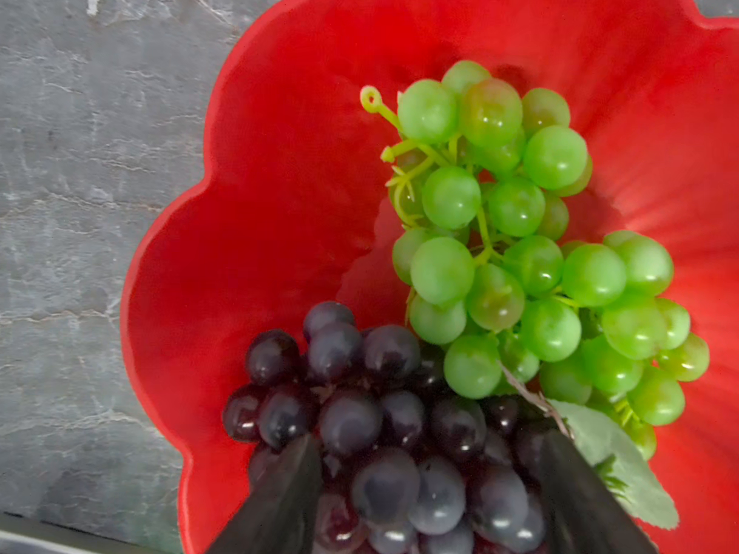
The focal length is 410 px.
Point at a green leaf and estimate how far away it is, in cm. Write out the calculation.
Position in the image: (600, 438)
Opposite edges: (571, 403), (670, 528)
Size in pixels = √((670 − 571)² + (528 − 403)²) = 159 px
Actual size ≈ 4.9 cm
Depth = focal length × actual size / size in pixels = 410 × 4.9 / 159 = 12.6 cm
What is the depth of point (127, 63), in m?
0.18
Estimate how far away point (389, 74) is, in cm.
14.9
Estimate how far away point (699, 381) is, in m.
0.17
